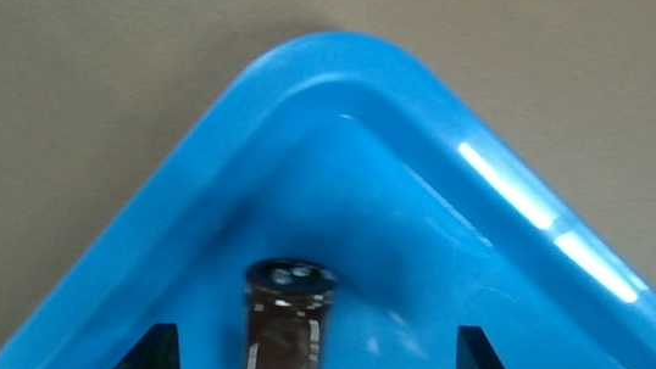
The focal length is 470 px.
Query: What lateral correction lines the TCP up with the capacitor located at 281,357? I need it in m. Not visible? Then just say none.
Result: 0.010 meters to the left, approximately.
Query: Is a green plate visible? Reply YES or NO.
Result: NO.
